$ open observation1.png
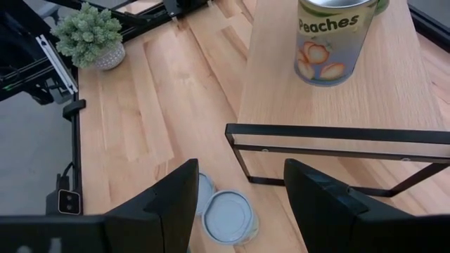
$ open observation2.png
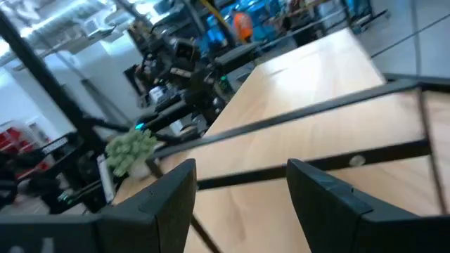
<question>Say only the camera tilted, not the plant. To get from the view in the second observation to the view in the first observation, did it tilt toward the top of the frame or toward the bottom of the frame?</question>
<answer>Toward the bottom of the frame</answer>
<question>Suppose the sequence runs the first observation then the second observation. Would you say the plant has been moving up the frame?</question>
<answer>No</answer>
